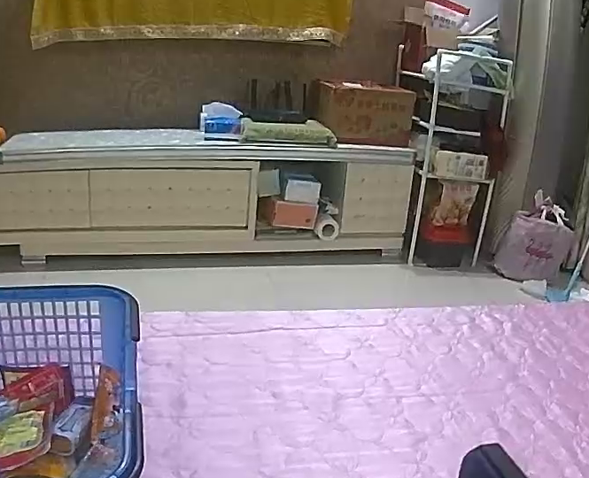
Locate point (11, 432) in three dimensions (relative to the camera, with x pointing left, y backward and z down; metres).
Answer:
(0.235, -0.389, 0.160)

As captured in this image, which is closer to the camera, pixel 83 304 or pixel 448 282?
pixel 83 304

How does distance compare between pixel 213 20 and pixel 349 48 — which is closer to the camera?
pixel 213 20

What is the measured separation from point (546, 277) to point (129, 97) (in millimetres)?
1762

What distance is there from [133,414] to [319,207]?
1.670 meters

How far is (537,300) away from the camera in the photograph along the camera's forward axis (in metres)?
1.859

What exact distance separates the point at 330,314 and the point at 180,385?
25.6 centimetres

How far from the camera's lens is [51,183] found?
1637mm

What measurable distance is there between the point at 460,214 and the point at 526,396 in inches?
58.77

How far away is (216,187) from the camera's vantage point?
70.77 inches

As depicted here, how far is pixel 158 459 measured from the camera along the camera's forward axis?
446 millimetres

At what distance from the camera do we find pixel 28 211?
1.651 meters

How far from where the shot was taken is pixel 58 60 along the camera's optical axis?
5.999 feet

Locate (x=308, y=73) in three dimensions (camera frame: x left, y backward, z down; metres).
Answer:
(-0.066, -2.086, -0.656)

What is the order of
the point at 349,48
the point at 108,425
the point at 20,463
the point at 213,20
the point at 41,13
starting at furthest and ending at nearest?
the point at 349,48 > the point at 213,20 > the point at 41,13 > the point at 108,425 > the point at 20,463

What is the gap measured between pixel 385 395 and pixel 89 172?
1.378 meters

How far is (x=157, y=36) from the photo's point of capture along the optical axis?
5.966 feet

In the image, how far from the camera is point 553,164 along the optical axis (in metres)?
2.027

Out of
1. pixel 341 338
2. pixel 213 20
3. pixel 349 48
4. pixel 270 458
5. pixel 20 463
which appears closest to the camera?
pixel 20 463

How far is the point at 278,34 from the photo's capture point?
1.921 metres

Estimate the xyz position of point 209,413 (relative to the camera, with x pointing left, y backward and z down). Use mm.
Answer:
(83, -518, 174)

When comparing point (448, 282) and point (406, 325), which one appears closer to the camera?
point (406, 325)

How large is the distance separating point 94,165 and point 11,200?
311 mm
